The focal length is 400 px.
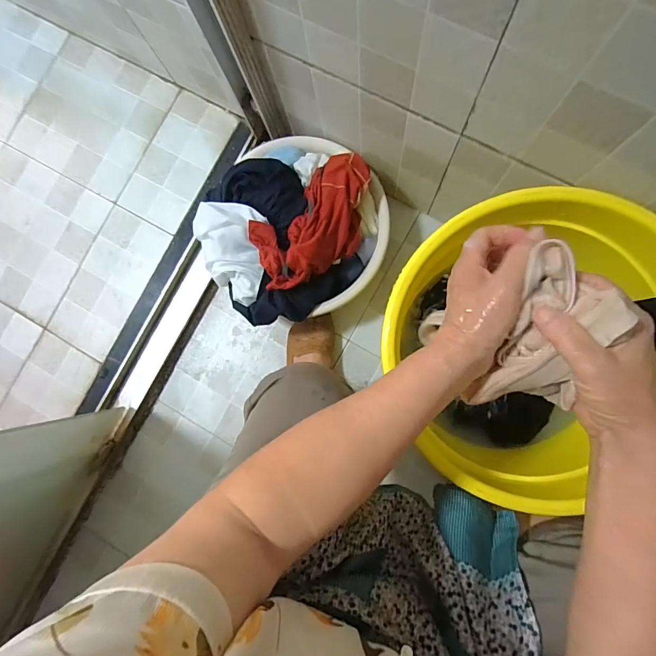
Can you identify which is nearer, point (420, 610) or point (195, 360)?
point (420, 610)

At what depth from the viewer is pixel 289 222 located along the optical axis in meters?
0.665

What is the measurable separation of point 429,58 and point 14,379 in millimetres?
947

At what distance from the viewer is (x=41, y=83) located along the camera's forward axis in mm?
887

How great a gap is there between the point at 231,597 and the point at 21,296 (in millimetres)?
856

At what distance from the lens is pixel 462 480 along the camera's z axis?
1.465ft

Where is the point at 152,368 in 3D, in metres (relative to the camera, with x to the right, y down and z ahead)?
(-0.355, 0.082, 0.800)

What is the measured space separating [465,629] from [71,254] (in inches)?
36.39

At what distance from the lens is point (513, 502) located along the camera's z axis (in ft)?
1.406

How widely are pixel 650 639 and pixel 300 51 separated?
681 millimetres

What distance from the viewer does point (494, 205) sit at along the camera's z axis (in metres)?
0.458

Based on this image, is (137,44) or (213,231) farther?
(137,44)

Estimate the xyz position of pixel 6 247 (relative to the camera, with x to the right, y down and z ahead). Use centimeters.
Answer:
(-68.7, -17.2, 84.4)

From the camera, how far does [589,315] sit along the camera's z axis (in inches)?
11.16

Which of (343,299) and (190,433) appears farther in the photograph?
(190,433)

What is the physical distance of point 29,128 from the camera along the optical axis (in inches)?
34.57

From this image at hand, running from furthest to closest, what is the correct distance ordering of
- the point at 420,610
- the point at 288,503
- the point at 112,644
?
the point at 420,610 → the point at 288,503 → the point at 112,644

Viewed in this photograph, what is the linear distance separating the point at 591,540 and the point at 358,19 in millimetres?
536

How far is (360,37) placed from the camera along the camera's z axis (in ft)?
1.474

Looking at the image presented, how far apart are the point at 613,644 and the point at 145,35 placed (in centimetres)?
102.2

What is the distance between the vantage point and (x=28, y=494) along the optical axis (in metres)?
0.639

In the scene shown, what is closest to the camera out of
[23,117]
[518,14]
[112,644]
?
[112,644]

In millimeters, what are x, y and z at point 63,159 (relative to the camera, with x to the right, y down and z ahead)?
(-575, -366, 859)
